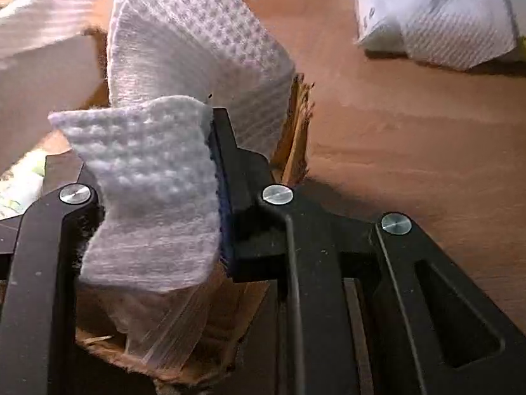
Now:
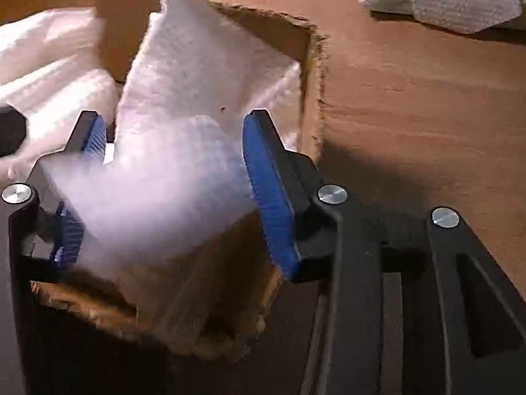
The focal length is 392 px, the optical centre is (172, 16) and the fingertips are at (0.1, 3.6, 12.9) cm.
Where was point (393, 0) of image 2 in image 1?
[387, 40]
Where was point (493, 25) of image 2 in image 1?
[488, 59]
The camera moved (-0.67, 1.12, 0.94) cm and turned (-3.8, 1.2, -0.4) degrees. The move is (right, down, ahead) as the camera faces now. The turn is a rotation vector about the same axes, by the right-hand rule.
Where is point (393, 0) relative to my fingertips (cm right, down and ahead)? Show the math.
Same point in image 1: (387, 40)
Lens distortion: too large to triangulate
Estimated depth ≈ 23.2 cm
Right of the camera ≈ 14.8 cm
Down from the camera ≈ -1.0 cm
Offset = (right, down, depth) − fingertips = (14.8, -1.0, 23.2) − (0.1, 3.6, 12.9) = (14.7, -4.6, 10.3) cm
Between the fingers? no
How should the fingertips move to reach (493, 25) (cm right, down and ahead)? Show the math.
Same point in image 1: (488, 59)
Lens distortion: too large to triangulate
Estimated depth ≈ 20.3 cm
Right of the camera ≈ 22.2 cm
Down from the camera ≈ 0.6 cm
Offset = (right, down, depth) − fingertips = (22.2, 0.6, 20.3) − (0.1, 3.6, 12.9) = (22.1, -3.0, 7.4) cm
Between the fingers? no
